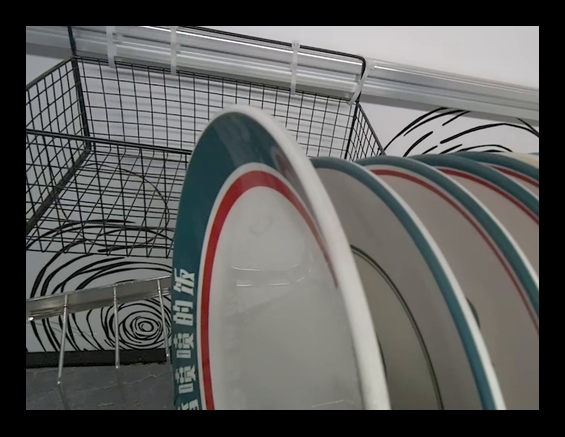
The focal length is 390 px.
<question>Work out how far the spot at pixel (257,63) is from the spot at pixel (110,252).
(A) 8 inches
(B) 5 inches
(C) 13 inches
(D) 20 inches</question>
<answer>C</answer>
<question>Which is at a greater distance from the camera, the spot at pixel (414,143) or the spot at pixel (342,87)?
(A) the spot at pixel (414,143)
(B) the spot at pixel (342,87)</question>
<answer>A</answer>
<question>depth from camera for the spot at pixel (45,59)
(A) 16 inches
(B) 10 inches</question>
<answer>A</answer>
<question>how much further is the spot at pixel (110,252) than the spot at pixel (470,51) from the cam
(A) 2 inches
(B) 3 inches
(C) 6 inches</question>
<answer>C</answer>
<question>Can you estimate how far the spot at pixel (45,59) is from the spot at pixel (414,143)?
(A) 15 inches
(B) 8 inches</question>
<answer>A</answer>
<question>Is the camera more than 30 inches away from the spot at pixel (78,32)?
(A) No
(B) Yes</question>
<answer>A</answer>
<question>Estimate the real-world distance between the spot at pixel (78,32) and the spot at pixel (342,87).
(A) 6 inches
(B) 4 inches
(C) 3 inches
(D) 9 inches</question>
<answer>D</answer>
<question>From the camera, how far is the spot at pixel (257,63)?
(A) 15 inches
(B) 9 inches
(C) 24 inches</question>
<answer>A</answer>
